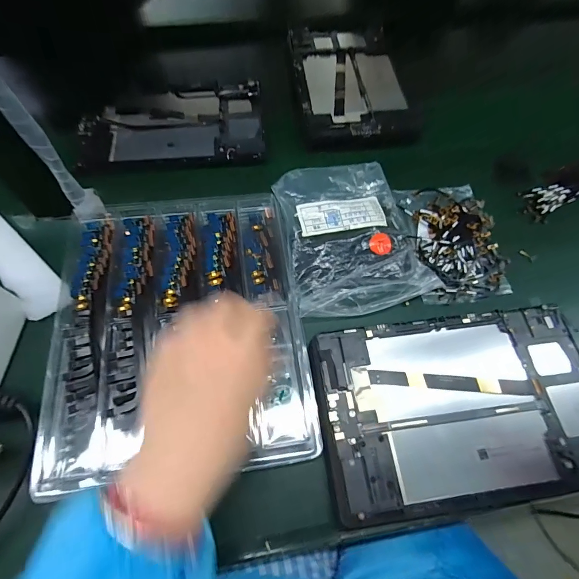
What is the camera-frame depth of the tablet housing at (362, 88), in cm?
49.8
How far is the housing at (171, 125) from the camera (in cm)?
46.4
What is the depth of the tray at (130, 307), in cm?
33.0
